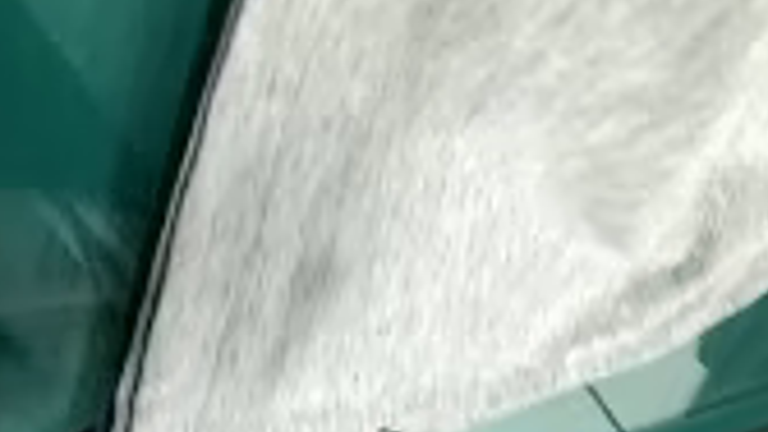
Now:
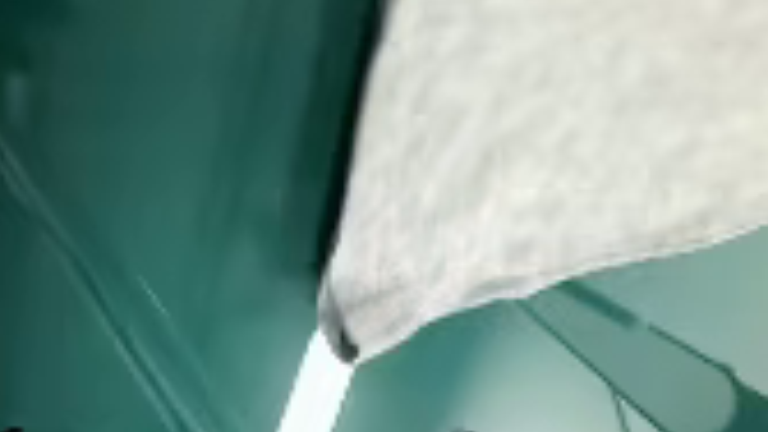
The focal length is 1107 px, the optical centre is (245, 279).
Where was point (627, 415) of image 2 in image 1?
out of view
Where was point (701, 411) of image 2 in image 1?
out of view
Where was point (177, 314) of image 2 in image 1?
out of view
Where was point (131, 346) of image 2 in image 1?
out of view
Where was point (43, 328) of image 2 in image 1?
out of view
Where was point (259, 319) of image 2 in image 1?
out of view
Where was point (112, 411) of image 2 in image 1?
out of view
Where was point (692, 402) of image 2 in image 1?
out of view
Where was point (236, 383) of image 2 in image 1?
out of view
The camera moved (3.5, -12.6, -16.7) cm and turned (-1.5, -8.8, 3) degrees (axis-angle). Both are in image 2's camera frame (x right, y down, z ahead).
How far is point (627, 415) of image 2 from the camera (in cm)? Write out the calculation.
In image 1: out of view, so can't triangulate
Depth by eye ≈ 38.9 cm
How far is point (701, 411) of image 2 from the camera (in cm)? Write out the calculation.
In image 1: out of view, so can't triangulate
Depth by eye ≈ 41.4 cm
